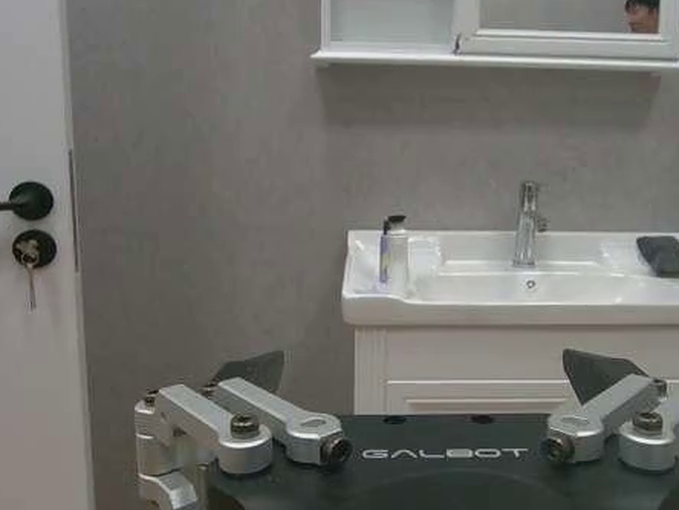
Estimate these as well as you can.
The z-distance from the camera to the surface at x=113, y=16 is 4.4 ft.
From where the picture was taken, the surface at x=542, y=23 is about 4.0 ft away.
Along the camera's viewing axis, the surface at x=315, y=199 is 4.5 ft out.
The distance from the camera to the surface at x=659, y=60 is 3.8 ft.
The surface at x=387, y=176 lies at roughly 4.5 ft from the camera.
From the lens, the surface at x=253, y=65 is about 4.4 ft away.
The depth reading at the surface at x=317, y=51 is 4.3 ft.
